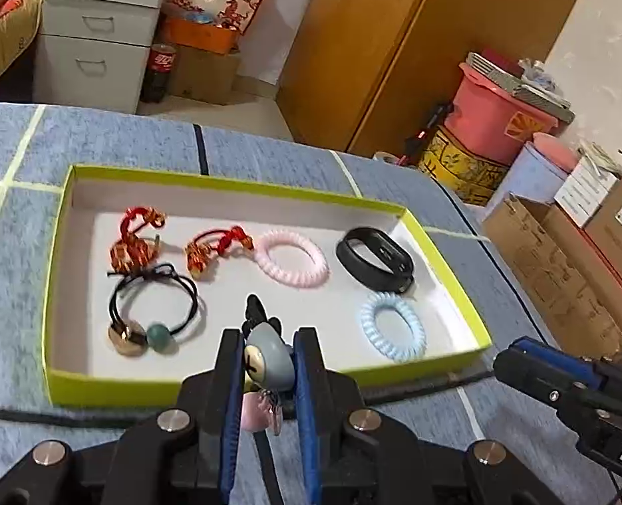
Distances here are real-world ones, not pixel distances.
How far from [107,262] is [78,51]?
1.178m

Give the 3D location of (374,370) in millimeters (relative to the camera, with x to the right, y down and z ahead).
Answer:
(35, 63, 212)

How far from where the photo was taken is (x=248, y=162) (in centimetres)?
36.3

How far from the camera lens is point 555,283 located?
2.225 feet

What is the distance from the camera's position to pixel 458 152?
109.2 centimetres

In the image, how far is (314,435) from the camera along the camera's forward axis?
2.90 inches

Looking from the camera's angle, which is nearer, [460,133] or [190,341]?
[190,341]

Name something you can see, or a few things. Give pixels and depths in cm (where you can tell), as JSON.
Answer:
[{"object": "grey drawer cabinet", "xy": [100, 24], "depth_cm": 98.4}, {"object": "black beaded hair tie", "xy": [154, 310]}, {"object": "green-rimmed tray", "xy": [114, 387], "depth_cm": 14.9}, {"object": "pink coil", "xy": [293, 257], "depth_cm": 29.5}, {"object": "black band", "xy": [373, 260]}, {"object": "pale blue coil", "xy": [393, 327], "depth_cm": 28.5}]

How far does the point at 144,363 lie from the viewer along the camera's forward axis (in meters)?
0.189

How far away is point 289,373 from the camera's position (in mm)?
107

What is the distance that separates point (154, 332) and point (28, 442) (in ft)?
0.280

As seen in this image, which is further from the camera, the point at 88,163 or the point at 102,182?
the point at 88,163

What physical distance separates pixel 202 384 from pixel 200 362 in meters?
0.125

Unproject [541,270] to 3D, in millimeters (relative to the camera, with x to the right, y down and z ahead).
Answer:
(448, 39, 705)

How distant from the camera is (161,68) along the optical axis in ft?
4.253

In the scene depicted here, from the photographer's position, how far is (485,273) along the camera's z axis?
0.400 metres

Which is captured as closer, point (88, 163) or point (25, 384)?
point (25, 384)

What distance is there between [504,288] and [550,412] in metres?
0.146
